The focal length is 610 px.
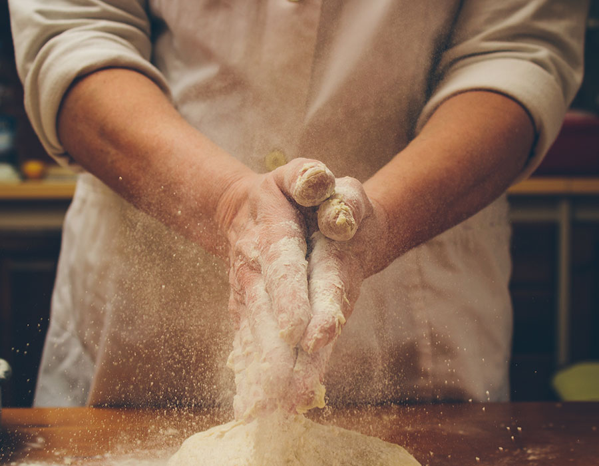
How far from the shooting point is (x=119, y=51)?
0.69 metres

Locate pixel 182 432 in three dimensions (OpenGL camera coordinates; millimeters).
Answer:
(-108, -184, -568)

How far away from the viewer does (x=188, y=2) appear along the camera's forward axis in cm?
70

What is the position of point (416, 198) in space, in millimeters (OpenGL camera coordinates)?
(112, 33, -592)

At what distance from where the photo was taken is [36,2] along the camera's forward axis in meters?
0.76

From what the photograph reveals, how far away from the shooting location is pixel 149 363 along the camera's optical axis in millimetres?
636

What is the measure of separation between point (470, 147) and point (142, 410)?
0.44 meters

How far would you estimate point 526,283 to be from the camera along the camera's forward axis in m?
1.59

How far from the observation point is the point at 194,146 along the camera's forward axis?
61 centimetres

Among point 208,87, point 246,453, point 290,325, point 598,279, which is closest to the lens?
point 290,325

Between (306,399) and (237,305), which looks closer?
(306,399)

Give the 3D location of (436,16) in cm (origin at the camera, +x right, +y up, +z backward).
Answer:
(14, 22, -63)

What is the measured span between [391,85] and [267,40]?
0.47ft

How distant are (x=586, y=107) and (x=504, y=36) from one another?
1.51 metres

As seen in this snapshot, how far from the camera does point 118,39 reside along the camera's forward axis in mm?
725

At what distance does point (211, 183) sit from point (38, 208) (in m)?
1.08

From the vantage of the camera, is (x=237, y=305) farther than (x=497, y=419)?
No

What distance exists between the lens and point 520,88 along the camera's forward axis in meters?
0.68

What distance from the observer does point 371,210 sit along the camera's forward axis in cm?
50

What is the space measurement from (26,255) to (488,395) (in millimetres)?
1299

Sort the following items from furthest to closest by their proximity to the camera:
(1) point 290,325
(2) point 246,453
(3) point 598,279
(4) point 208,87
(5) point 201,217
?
1. (3) point 598,279
2. (4) point 208,87
3. (5) point 201,217
4. (2) point 246,453
5. (1) point 290,325

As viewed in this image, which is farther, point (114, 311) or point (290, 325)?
point (114, 311)

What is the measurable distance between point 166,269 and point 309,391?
0.22 m
